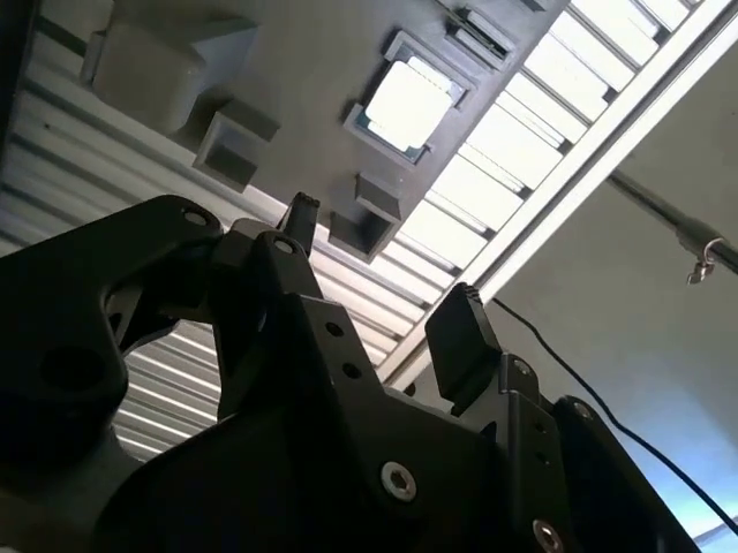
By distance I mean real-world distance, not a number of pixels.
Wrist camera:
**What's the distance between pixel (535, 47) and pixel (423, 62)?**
Around 2.7 inches, point to point.

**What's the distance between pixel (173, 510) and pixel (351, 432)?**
Around 1.0 inches, point to point.

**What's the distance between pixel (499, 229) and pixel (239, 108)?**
Around 7.9 inches, point to point.

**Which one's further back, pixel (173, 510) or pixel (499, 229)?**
I'd go with pixel (499, 229).

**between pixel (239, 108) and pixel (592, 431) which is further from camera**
That would be pixel (239, 108).

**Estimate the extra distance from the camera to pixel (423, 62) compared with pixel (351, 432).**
Depth difference is 7.9 inches.

